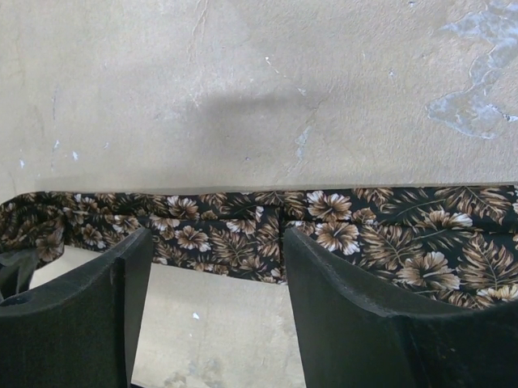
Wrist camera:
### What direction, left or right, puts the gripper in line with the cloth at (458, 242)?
right

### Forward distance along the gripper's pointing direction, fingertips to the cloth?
0.011 metres

